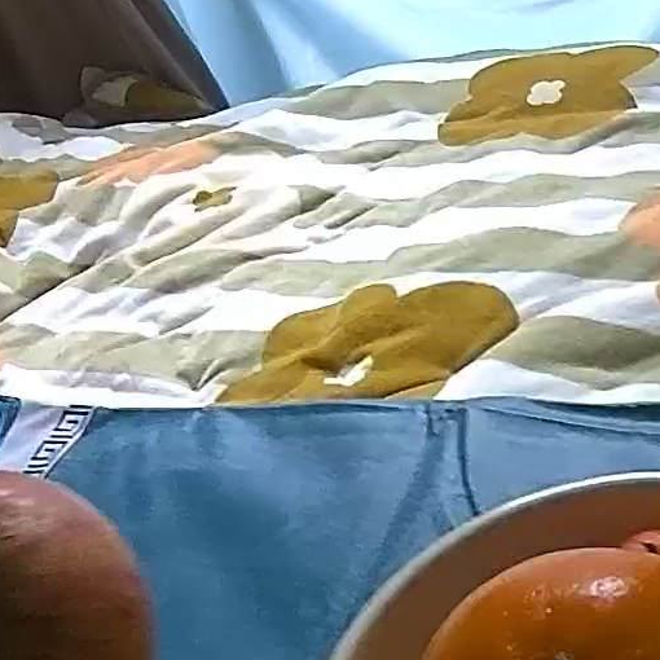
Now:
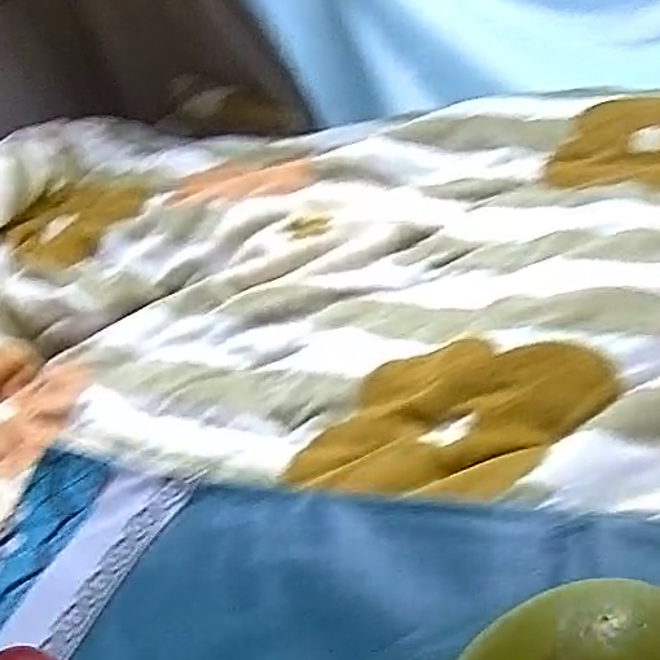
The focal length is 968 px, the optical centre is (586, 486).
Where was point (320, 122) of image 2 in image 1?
[225, 102]
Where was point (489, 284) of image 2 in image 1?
[389, 236]
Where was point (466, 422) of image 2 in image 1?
[366, 364]
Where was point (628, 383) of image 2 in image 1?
[524, 315]
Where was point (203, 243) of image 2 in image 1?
[112, 222]
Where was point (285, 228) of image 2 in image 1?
[190, 200]
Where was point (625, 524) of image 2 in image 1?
[500, 405]
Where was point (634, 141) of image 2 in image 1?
[529, 96]
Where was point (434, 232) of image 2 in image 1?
[335, 193]
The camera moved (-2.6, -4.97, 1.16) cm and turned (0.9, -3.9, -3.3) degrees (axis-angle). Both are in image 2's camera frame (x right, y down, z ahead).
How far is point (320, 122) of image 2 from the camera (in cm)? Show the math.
In image 1: (225, 102)
Lens distortion: too large to triangulate
Estimated depth ≈ 176.7 cm
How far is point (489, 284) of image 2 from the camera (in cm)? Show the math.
In image 1: (389, 236)
Lens distortion: too large to triangulate
Estimated depth ≈ 101.9 cm
